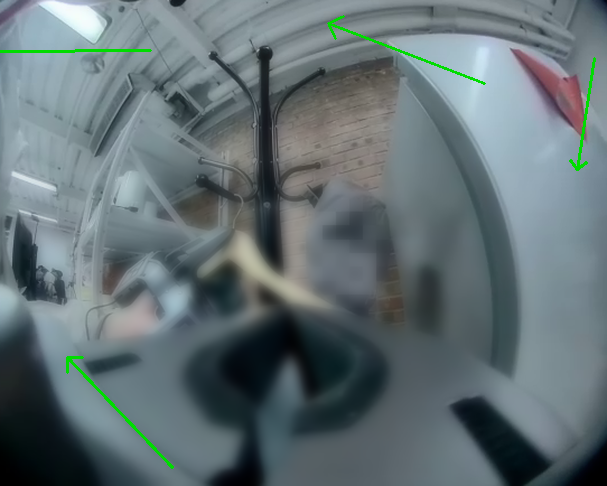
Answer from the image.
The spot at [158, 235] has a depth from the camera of 0.703 m.
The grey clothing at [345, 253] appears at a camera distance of 0.218 m.
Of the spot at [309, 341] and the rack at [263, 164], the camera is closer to the spot at [309, 341].
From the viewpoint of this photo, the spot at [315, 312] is 0.101 m away.
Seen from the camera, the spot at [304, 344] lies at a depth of 0.097 m.
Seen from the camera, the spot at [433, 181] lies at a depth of 0.218 m.
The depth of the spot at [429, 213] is 0.261 m.
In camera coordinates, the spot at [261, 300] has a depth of 0.313 m.
